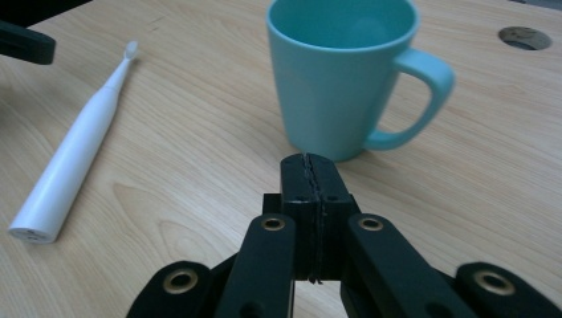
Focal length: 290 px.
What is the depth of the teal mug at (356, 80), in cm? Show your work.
Actual span ≈ 10.1 cm
Edges: (275, 80), (453, 80)
Span in pixels = 453 − 275 = 178 px
Depth = focal length × actual span / span in pixels = 290 × 10.1 / 178 = 16.5 cm
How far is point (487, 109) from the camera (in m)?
0.250
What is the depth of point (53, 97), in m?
0.300
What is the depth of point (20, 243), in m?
0.197
